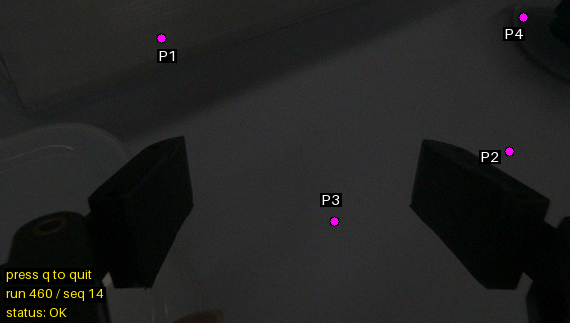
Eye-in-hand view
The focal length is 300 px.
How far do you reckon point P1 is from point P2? 287 mm.
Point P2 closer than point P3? No.
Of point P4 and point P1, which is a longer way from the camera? Point P4.
